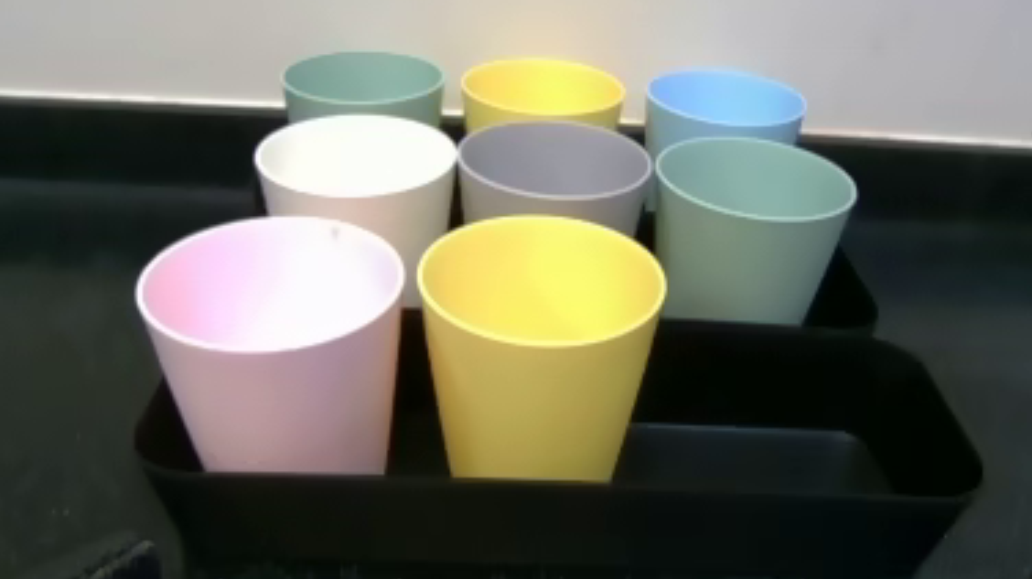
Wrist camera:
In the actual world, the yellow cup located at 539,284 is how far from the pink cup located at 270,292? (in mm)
93 mm
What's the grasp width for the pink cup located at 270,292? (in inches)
2.7 in
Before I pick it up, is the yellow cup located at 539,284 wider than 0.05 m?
yes
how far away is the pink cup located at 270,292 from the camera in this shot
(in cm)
29.4 cm
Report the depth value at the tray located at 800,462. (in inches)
13.7 in
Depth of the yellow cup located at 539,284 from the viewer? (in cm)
32.0 cm
